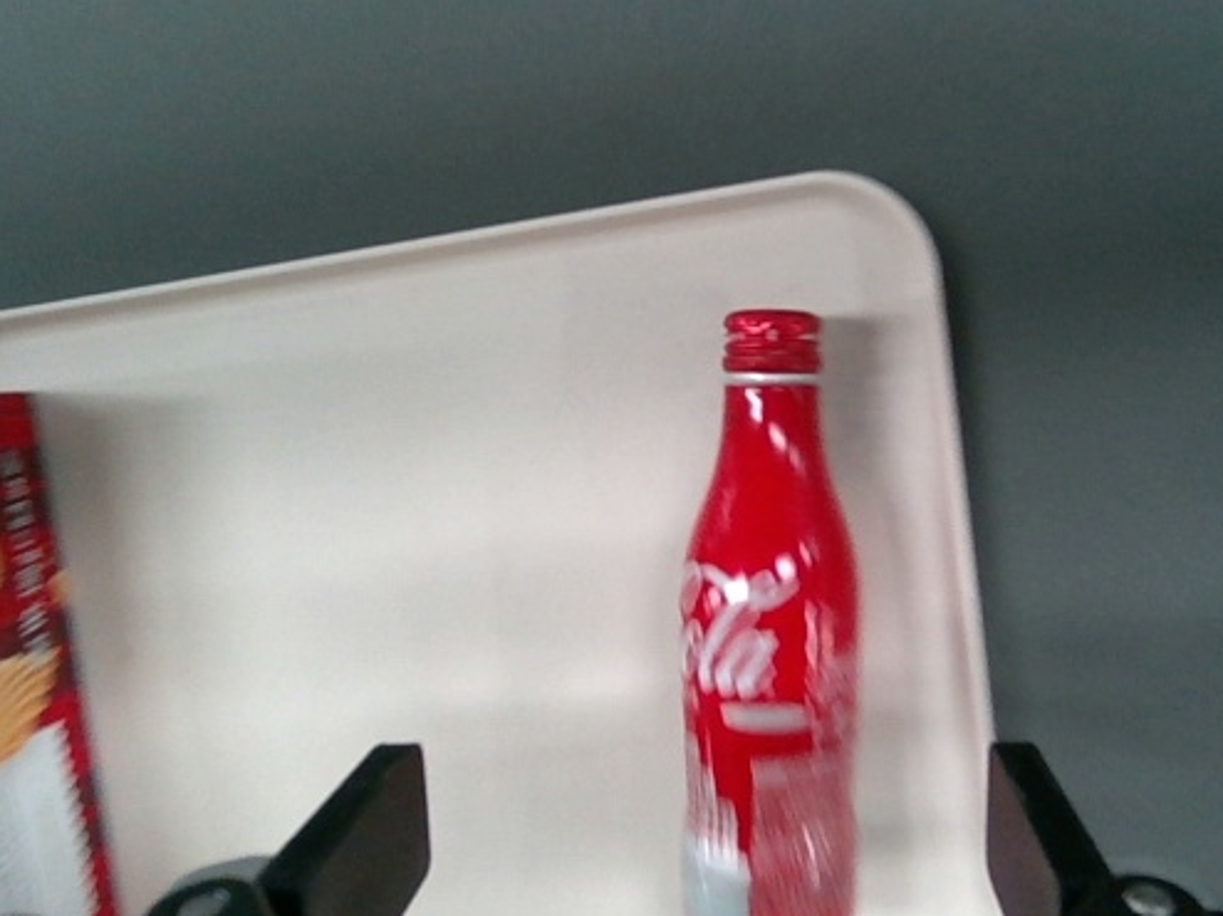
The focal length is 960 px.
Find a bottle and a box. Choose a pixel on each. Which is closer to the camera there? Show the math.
Bottle: at (771, 570), depth ≈ 28.0 cm
Box: at (28, 815), depth ≈ 34.3 cm
Depths: 28.0 < 34.3
Closer to the camera: bottle
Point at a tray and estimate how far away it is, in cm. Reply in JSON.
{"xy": [380, 493], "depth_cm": 34.5}
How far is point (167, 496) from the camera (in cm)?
36.0
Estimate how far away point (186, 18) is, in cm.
35.6
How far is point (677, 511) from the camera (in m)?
0.326
